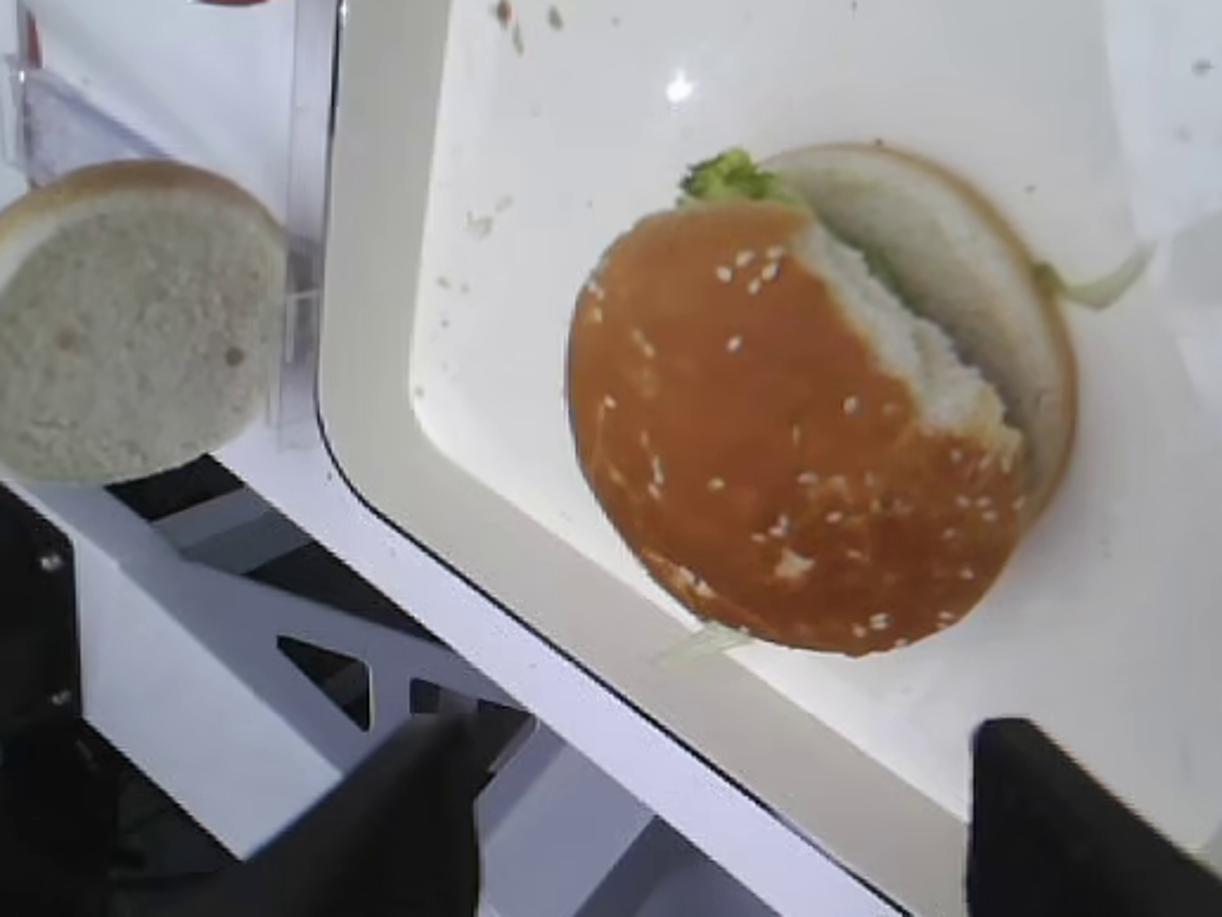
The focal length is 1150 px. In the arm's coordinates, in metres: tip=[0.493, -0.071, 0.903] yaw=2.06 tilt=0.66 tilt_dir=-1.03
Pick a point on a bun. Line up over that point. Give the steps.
Bun: at (119, 292)
Where the gripper would land: (1141, 454)
Error right in the picture ≈ -0.236 m
Error up in the picture ≈ 0.004 m
Picture right, in the arm's axes = (cos(yaw), sin(yaw)) = (cos(2.06), sin(2.06)) = (-0.470, 0.883)
Picture up, in the arm's axes = (-sin(yaw), cos(yaw)) = (-0.883, -0.470)
Move = error right · picture right + error up · picture up = -0.236 · (-0.470, 0.883) + 0.004 · (-0.883, -0.470) = (0.107, -0.210) m
Target = tip + move = (0.493, -0.071) + (0.107, -0.210) = (0.600, -0.281) m
Length of the move = √(0.107² + (-0.210)²) = 0.236 m
Lined up to begin with (within 0.02 m)? 0.236 ≥ 0.02, so no
